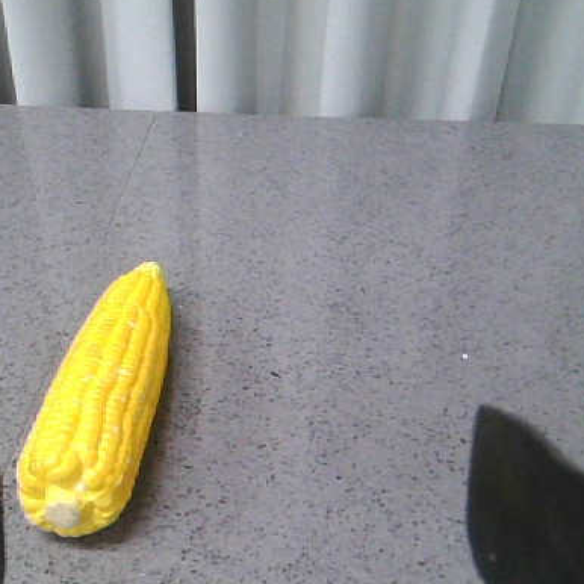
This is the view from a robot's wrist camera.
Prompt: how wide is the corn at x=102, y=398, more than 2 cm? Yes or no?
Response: Yes

